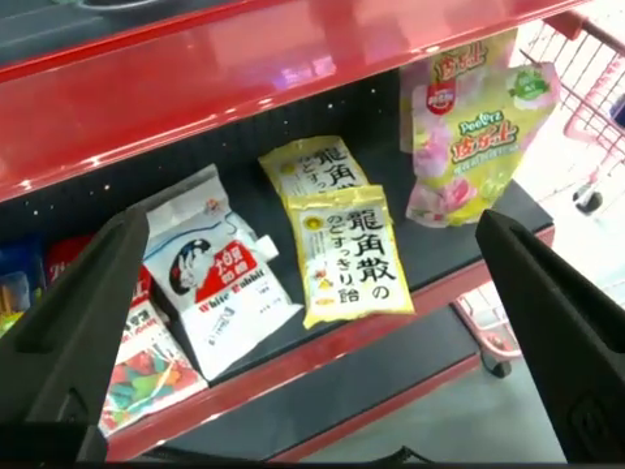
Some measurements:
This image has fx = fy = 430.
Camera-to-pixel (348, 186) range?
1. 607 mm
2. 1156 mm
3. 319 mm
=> 1
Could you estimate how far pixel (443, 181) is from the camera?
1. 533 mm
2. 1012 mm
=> 1
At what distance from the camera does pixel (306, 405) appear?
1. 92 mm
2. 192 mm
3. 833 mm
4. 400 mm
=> 3
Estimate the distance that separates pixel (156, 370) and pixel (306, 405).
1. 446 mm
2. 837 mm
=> 1
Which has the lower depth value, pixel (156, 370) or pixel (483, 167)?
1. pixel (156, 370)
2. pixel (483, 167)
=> 1
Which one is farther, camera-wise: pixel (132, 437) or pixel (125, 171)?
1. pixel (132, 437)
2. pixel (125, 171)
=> 2
